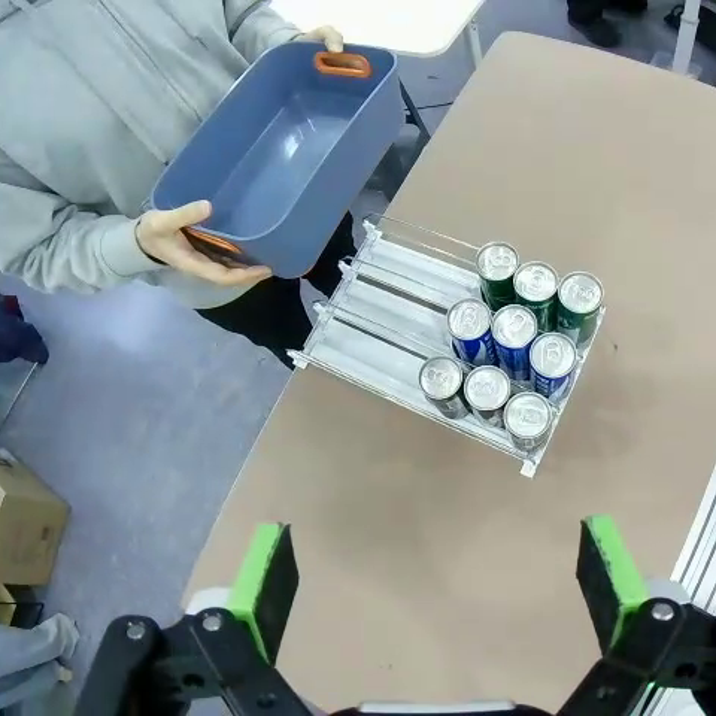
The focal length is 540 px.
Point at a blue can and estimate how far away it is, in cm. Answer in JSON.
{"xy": [470, 316], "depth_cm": 60.3}
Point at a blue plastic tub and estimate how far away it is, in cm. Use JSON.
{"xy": [291, 145], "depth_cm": 63.4}
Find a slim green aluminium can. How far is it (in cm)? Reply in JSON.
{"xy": [579, 291], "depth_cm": 58.9}
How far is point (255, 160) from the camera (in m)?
0.61
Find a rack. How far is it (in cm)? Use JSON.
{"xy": [381, 327], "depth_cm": 76.7}
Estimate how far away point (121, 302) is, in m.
2.01
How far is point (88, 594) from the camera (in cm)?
162.3
